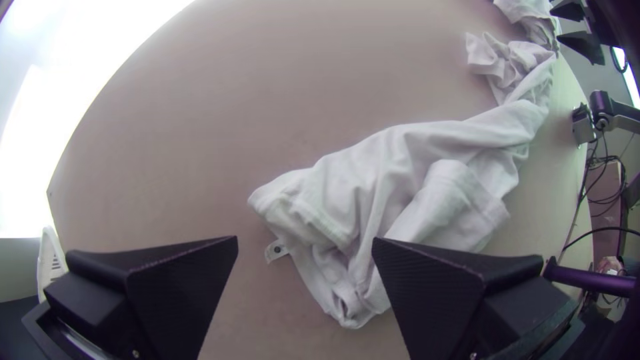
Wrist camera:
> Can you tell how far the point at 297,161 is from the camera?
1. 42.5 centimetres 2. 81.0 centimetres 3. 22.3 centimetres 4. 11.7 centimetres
3
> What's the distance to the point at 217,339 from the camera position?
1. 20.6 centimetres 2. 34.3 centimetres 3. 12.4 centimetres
1
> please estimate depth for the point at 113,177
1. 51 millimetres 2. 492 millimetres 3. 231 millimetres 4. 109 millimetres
3
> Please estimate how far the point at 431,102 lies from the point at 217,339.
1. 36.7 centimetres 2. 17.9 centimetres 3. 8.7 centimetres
1
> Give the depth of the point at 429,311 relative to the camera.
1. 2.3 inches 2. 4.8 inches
1
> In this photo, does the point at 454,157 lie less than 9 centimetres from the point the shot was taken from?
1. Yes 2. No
2
